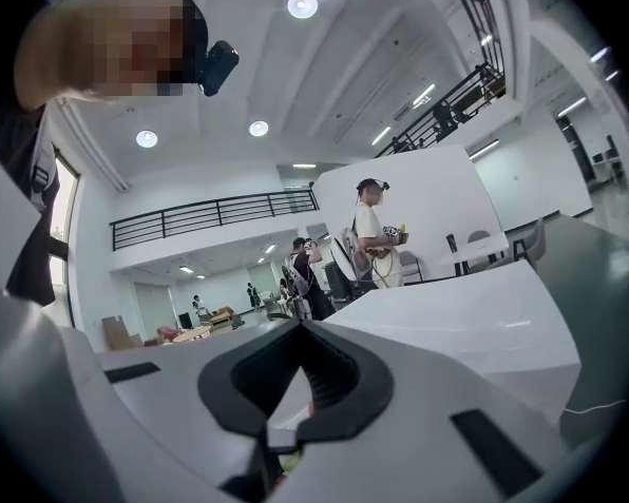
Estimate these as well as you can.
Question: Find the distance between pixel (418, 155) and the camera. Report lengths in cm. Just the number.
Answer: 225.5

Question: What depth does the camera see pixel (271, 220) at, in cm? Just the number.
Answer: 432.4

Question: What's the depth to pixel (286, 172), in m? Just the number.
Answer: 5.078

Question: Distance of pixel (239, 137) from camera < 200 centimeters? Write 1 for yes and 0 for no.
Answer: 0

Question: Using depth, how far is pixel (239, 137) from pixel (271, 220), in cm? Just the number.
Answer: 322.4

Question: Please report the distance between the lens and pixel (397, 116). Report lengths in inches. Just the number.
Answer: 179.4

